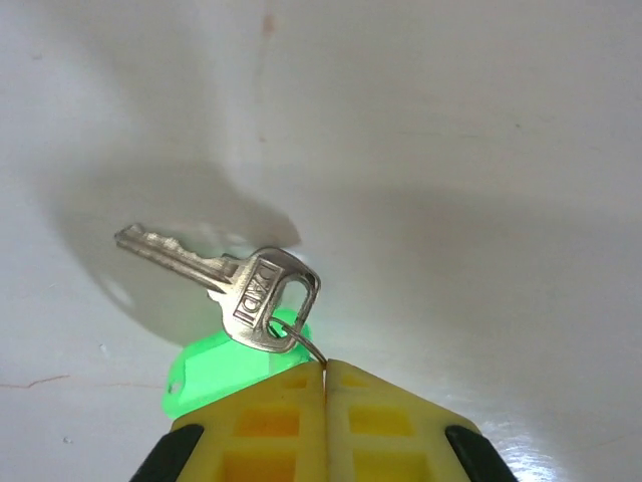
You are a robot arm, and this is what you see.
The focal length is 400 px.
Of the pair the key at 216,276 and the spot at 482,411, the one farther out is the spot at 482,411.
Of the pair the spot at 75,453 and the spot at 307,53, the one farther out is the spot at 75,453.
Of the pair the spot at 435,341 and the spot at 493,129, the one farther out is the spot at 435,341.
